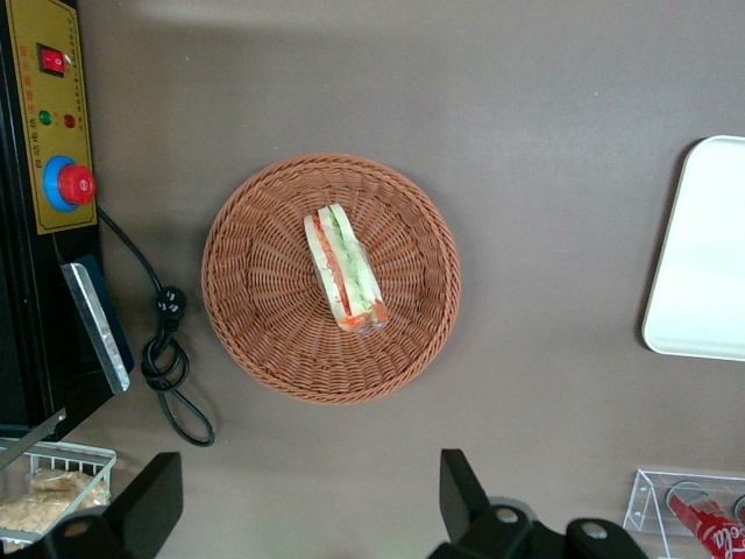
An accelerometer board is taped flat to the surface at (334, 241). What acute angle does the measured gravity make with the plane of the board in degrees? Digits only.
43

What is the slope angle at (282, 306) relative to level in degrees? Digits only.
1

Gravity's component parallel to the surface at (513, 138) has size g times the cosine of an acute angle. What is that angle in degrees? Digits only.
90

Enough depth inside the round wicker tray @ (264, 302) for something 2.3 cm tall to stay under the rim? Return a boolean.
true

